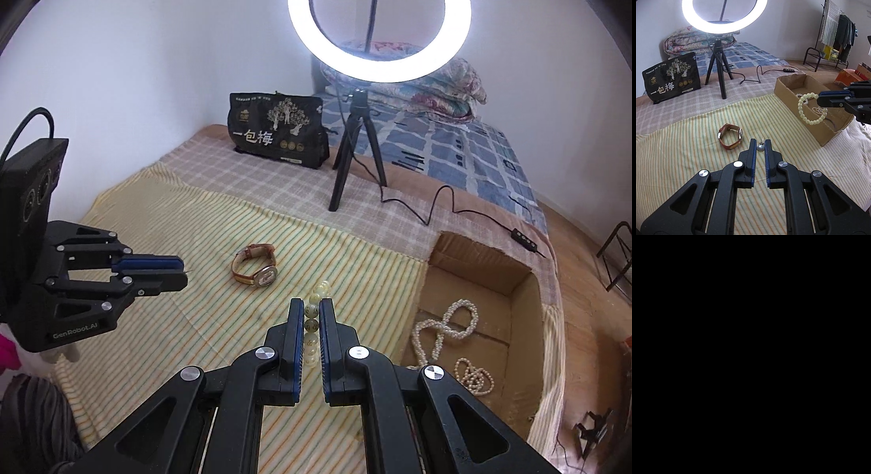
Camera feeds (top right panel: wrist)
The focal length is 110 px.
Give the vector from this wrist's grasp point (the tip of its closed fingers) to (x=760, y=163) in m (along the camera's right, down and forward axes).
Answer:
(0.006, 0.064, 0.085)

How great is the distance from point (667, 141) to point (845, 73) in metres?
1.919

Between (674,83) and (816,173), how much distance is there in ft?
1.498

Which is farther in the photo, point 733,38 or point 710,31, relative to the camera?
point 733,38

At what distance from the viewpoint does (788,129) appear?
0.924 ft

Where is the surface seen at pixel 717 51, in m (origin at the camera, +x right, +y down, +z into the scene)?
(-0.123, -0.212, 0.305)

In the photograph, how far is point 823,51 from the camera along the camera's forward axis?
1543 mm

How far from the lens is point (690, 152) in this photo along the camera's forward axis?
0.716 feet

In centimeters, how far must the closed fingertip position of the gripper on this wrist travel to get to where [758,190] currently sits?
11.5

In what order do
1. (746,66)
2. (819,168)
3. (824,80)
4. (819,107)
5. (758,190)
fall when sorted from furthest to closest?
1. (824,80)
2. (746,66)
3. (819,107)
4. (819,168)
5. (758,190)

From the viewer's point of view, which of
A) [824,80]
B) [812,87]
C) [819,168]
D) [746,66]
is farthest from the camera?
[824,80]

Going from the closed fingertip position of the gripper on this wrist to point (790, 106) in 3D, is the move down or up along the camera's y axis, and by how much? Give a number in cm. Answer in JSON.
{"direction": "up", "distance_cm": 6.6}

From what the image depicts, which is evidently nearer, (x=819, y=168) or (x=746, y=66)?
(x=819, y=168)

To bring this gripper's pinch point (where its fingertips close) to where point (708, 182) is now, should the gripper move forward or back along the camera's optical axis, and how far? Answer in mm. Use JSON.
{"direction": "back", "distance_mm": 70}

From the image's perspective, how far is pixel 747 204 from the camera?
0.513 ft

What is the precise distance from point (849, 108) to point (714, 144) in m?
0.261

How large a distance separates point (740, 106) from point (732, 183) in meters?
0.277

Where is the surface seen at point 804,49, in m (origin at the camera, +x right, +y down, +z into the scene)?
(1.004, -1.348, 1.754)

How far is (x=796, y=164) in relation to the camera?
215 mm

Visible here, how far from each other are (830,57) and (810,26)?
727 mm

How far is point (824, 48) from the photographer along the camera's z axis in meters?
1.516

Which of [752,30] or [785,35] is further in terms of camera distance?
[785,35]

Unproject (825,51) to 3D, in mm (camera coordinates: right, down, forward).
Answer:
(1363, -1277, 1519)

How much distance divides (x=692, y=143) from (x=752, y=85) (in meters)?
0.306

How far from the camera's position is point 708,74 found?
0.392 meters

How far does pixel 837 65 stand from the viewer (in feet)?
7.101

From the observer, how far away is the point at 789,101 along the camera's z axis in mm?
323
